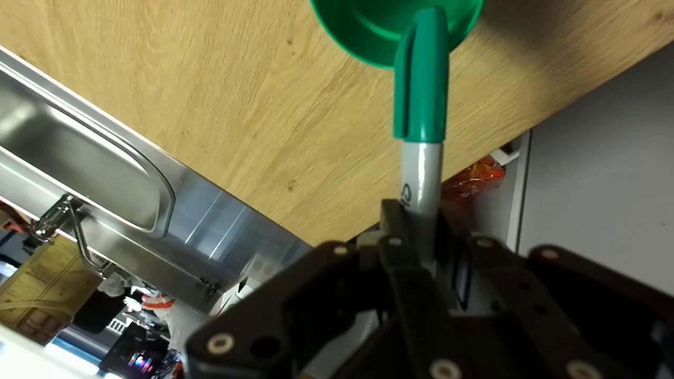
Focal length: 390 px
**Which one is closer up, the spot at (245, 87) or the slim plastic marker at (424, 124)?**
slim plastic marker at (424, 124)

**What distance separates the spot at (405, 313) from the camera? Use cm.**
8.7

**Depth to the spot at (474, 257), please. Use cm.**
12.0

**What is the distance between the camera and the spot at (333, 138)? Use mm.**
408

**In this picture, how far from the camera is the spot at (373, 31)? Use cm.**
19.3

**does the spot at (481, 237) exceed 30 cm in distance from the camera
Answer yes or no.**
No.

